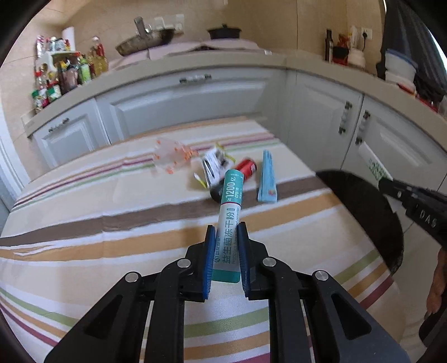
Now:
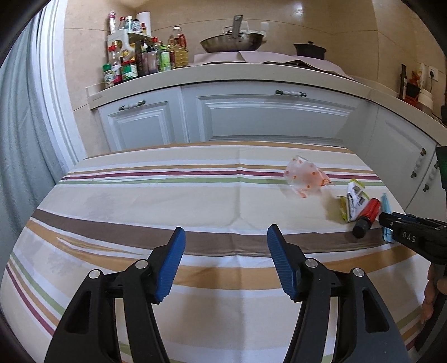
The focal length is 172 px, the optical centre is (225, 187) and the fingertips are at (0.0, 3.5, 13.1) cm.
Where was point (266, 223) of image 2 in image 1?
[130, 203]
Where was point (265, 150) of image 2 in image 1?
[152, 139]
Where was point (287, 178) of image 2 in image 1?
[155, 159]
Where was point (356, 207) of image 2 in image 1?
[219, 171]
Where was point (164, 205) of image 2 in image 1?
[68, 206]
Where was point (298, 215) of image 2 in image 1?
[160, 190]
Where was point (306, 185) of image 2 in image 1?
[173, 162]
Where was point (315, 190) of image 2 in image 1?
[182, 165]
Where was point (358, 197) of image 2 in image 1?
[219, 161]
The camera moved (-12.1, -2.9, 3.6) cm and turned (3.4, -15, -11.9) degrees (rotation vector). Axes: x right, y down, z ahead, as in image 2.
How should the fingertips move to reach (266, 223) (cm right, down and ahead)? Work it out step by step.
Match in image 1: (130, 203)
Lens distortion: too large to triangulate
Estimated depth ≈ 18.9 cm
Right of the camera ≈ 4.7 cm
Down from the camera ≈ 4.1 cm
Offset = (right, down, depth) - fingertips = (4.7, 4.1, 18.9) - (0.0, 3.5, 13.1) = (4.7, 0.6, 5.8) cm
Would closing now pinch that exact spot? no
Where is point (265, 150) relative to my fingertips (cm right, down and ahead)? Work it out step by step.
Match in image 1: (152, 139)
Lens distortion: too large to triangulate
Estimated depth ≈ 33.0 cm
Right of the camera ≈ 7.9 cm
Down from the camera ≈ -7.5 cm
Offset = (right, down, depth) - fingertips = (7.9, -7.5, 33.0) - (0.0, 3.5, 13.1) = (7.9, -11.0, 19.9) cm
Would closing now pinch that exact spot? no
